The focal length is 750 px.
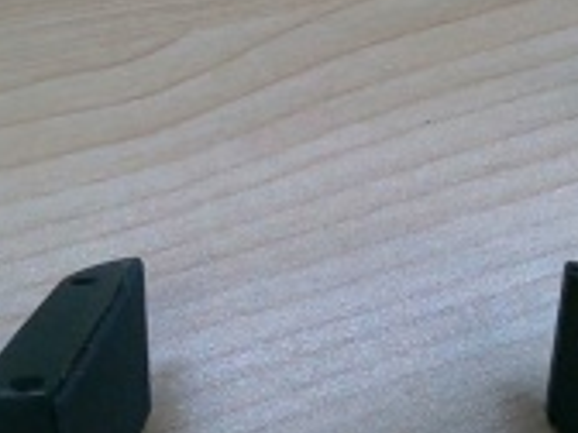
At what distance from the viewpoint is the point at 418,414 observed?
0.344 feet

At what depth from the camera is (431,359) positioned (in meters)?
0.110

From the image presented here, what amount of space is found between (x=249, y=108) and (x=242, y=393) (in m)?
0.055

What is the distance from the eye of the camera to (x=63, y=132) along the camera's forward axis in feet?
0.436

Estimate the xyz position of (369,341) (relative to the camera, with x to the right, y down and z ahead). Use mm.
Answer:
(12, 19, 111)

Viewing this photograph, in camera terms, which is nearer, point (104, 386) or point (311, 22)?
point (104, 386)

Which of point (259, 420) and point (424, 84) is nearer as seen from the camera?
point (259, 420)

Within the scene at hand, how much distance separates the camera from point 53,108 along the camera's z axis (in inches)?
5.37

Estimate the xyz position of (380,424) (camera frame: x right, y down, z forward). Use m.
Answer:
(0.013, 0.030, 0.104)

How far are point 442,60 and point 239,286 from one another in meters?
0.062

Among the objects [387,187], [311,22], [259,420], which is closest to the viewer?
[259,420]

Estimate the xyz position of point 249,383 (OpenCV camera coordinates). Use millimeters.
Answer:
(-6, 24, 107)

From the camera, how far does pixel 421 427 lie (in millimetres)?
104

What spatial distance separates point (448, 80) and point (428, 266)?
4.1 cm

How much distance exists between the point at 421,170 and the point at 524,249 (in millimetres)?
22

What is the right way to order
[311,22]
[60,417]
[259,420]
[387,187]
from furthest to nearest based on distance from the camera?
[311,22], [387,187], [259,420], [60,417]

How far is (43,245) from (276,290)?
3.9 cm

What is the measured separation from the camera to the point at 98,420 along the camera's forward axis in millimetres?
74

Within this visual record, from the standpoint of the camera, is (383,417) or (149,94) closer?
(383,417)

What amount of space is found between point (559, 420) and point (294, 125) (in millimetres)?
67

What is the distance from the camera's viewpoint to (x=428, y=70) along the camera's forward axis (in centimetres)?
14.4

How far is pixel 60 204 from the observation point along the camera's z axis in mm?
124

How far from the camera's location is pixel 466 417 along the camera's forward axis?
0.105 meters
